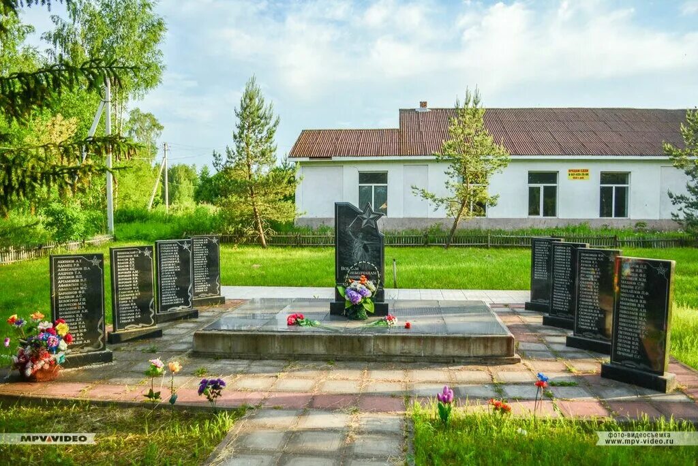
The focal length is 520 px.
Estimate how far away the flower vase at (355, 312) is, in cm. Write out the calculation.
Edge pixels: (344, 314), (370, 314)
Real size ≈ 38.2 cm
Size in the image = 370 - 344 = 26 px
Distance = focal length × real size / size in the image = 520 × 38.2 / 26 = 764.0 cm
